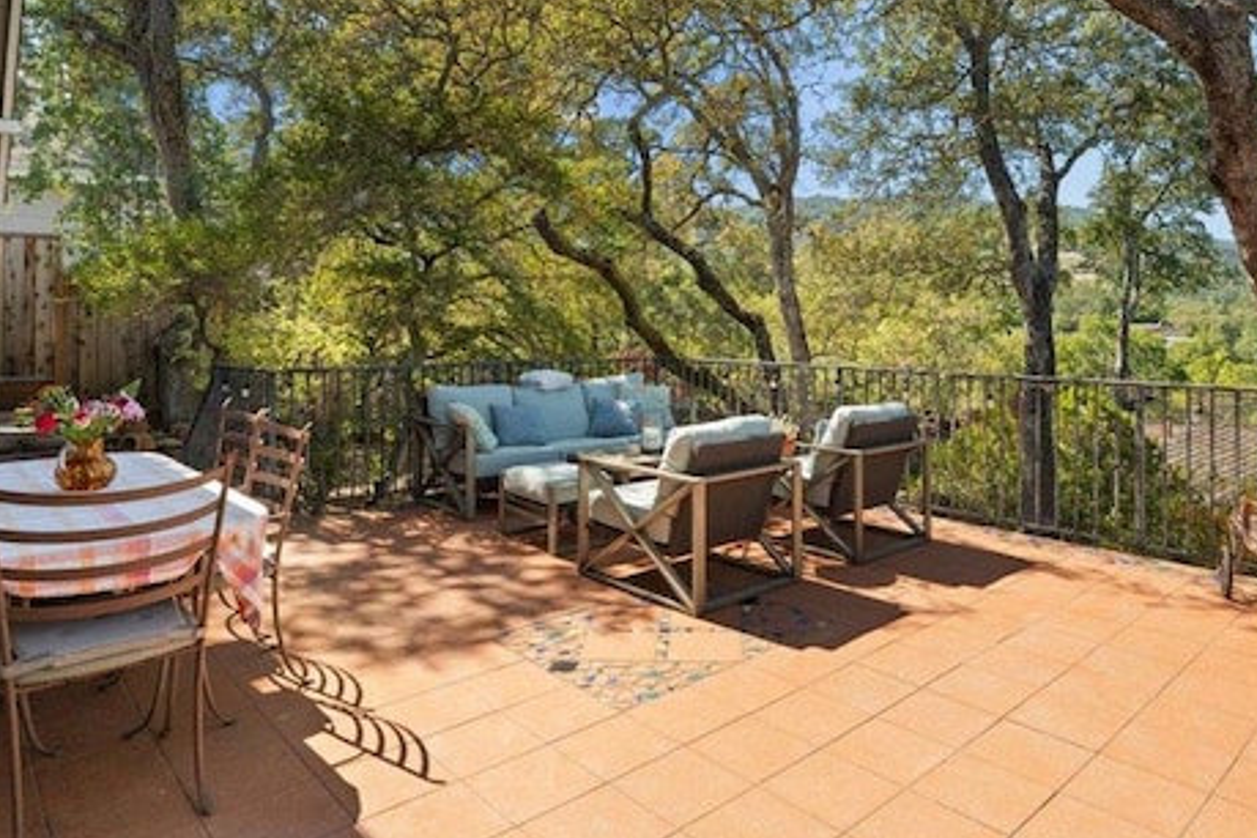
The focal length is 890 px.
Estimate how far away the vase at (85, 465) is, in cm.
360.5
